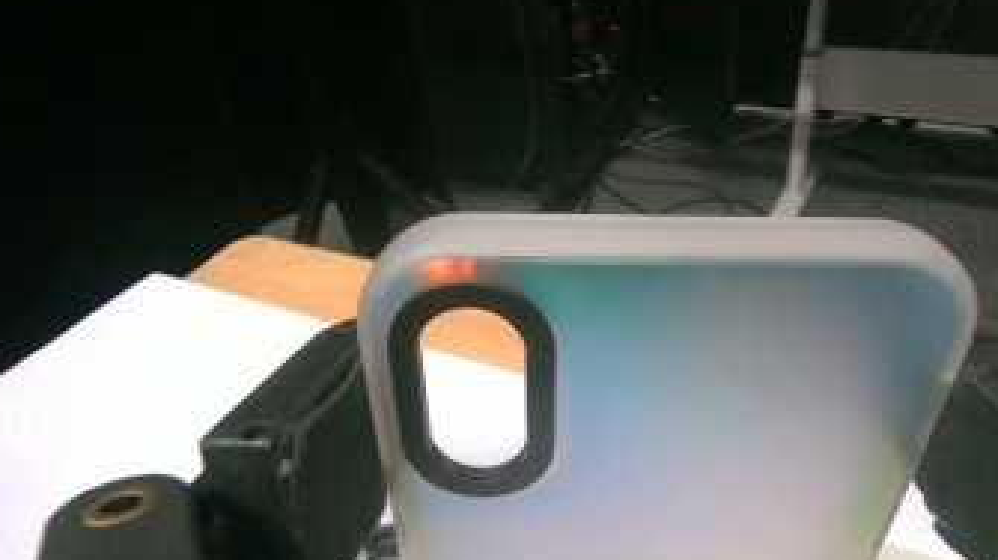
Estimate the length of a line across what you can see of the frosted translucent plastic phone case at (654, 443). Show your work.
Actual span ≈ 6.6 cm
Edges: (379, 443), (927, 443)
Span in the image = 927 − 379 = 548 px
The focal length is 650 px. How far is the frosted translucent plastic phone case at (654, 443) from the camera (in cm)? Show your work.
Depth = focal length × actual span ÷ span in the image = 650 × 6.6 ÷ 548 = 7.8 cm
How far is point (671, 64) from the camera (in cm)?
181.1
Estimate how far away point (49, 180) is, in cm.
104.0
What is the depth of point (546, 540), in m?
0.084
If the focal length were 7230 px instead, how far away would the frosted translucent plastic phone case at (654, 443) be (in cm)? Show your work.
Depth = focal length × actual span ÷ span in the image = 7230 × 6.6 ÷ 548 = 87.1 cm
